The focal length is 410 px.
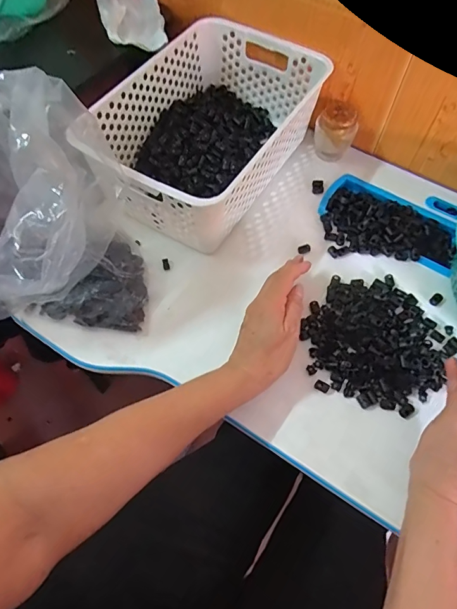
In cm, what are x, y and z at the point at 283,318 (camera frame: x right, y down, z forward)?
(5.4, 1.4, 41.0)

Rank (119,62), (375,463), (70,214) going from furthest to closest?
(119,62) → (375,463) → (70,214)

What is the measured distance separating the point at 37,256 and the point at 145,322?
143 mm

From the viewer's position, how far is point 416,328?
18.66 inches

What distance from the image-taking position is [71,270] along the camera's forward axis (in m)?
0.402

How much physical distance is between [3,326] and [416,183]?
27.40 inches

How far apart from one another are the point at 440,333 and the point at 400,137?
300 millimetres

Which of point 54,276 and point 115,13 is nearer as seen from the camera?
point 54,276

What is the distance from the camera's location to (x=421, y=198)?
596mm

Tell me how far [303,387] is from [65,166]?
1.052 feet

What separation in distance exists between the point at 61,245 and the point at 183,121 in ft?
1.030

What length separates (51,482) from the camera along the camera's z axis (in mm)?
278

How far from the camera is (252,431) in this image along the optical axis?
0.414 meters

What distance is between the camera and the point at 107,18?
24.78 inches

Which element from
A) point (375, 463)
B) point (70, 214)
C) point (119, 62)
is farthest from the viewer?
point (119, 62)

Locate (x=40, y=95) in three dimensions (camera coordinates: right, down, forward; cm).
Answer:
(-17.2, -19.2, 37.9)

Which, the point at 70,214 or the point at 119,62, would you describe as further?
the point at 119,62

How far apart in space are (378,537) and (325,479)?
12.7 centimetres

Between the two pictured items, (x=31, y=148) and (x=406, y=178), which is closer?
(x=31, y=148)

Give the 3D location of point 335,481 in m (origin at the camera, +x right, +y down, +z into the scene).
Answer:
(0.103, 0.171, 0.400)

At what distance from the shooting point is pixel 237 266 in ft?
1.714

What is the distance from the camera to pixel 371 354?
17.49 inches

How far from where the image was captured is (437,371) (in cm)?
44.6
